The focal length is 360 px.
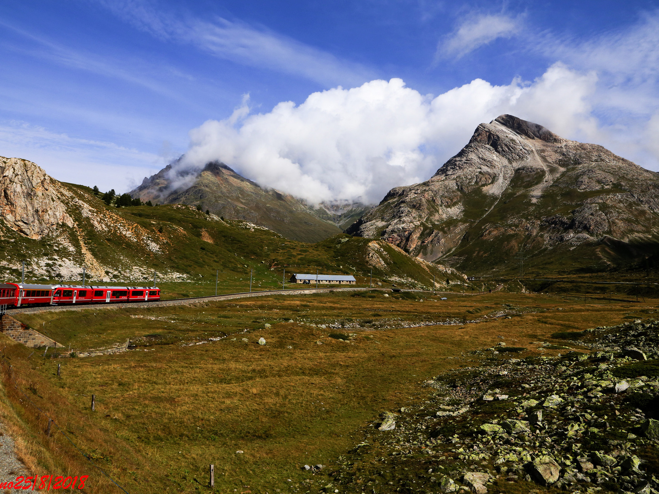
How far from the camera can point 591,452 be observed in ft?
61.3

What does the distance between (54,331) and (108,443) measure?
40334 mm

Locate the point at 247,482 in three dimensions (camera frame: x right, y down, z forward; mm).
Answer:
(-5089, 14578, 21789)

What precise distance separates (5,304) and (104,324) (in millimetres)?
15110

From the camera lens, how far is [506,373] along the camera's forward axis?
125 ft

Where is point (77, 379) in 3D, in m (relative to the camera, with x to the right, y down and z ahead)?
(-26.19, 13.85, 36.29)

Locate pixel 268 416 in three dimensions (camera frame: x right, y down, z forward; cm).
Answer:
(-558, 1544, 3214)

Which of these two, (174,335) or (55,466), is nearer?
(55,466)

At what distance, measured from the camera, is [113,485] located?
17.6 m

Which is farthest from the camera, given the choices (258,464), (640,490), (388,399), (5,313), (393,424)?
(5,313)

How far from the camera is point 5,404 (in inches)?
810

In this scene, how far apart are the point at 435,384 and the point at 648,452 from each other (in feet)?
78.0

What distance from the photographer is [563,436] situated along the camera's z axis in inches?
820

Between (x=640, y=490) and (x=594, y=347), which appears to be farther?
(x=594, y=347)

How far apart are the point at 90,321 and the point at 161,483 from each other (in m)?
55.1

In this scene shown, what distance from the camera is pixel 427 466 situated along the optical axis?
68.7ft

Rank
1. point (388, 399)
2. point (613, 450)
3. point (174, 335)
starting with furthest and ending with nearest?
1. point (174, 335)
2. point (388, 399)
3. point (613, 450)

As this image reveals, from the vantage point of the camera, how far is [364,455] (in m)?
24.5

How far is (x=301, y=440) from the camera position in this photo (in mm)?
28121

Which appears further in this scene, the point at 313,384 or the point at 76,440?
the point at 313,384

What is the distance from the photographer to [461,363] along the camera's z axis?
49.7 metres

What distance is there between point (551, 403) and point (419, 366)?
25632mm

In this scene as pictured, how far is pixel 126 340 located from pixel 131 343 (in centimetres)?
92
